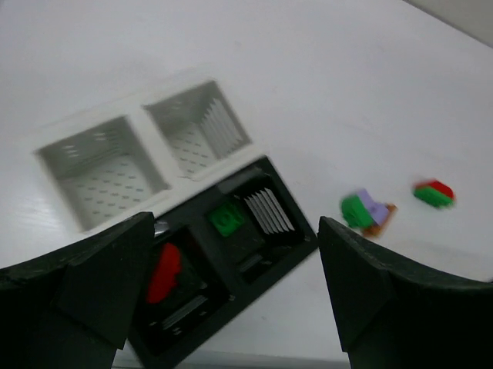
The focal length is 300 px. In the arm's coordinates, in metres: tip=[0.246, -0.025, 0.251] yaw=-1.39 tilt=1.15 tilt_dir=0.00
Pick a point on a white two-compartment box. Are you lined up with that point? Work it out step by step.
White two-compartment box: pixel (141, 151)
Spot straight below the gripper: (187, 236)
Offset right in the image ≈ -0.045 m
Offset up in the image ≈ 0.077 m
Image right, in the arm's axes = (cos(yaw), sin(yaw)) = (cos(-1.39), sin(-1.39)) = (0.180, -0.984)
Image up, in the arm's axes = (-sin(yaw), cos(yaw)) = (0.984, 0.180)
Move = offset right * image right + offset up * image up = -0.045 * (0.180, -0.984) + 0.077 * (0.984, 0.180) = (0.068, 0.058) m
Target = tip + move = (0.246, -0.025) + (0.068, 0.058) = (0.314, 0.033) m
Length of the move = sqrt(0.068^2 + 0.058^2) = 0.089 m
Lined up (within 0.02 m)? 0.089 >= 0.02, so no
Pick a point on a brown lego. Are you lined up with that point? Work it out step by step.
Brown lego: pixel (373, 231)
Spot straight below the gripper: (187, 236)
Offset right in the image ≈ 0.292 m
Offset up in the image ≈ 0.022 m
Image right, in the arm's axes = (cos(yaw), sin(yaw)) = (cos(-1.39), sin(-1.39)) = (0.180, -0.984)
Image up, in the arm's axes = (-sin(yaw), cos(yaw)) = (0.984, 0.180)
Move = offset right * image right + offset up * image up = 0.292 * (0.180, -0.984) + 0.022 * (0.984, 0.180) = (0.074, -0.283) m
Target = tip + move = (0.246, -0.025) + (0.074, -0.283) = (0.320, -0.308) m
Length of the move = sqrt(0.074^2 + (-0.283)^2) = 0.293 m
Lined up (within 0.02 m)? 0.293 >= 0.02, so no
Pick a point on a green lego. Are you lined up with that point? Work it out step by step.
Green lego: pixel (357, 215)
Spot straight below the gripper: (187, 236)
Offset right in the image ≈ 0.261 m
Offset up in the image ≈ 0.043 m
Image right, in the arm's axes = (cos(yaw), sin(yaw)) = (cos(-1.39), sin(-1.39)) = (0.180, -0.984)
Image up, in the arm's axes = (-sin(yaw), cos(yaw)) = (0.984, 0.180)
Move = offset right * image right + offset up * image up = 0.261 * (0.180, -0.984) + 0.043 * (0.984, 0.180) = (0.089, -0.249) m
Target = tip + move = (0.246, -0.025) + (0.089, -0.249) = (0.335, -0.274) m
Length of the move = sqrt(0.089^2 + (-0.249)^2) = 0.264 m
Lined up (within 0.02 m)? 0.264 >= 0.02, so no
